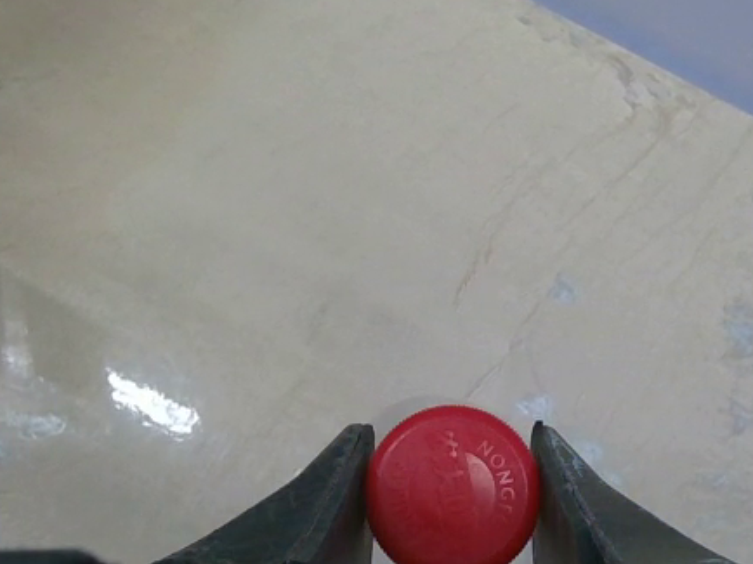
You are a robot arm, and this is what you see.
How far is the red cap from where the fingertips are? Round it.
1 inch
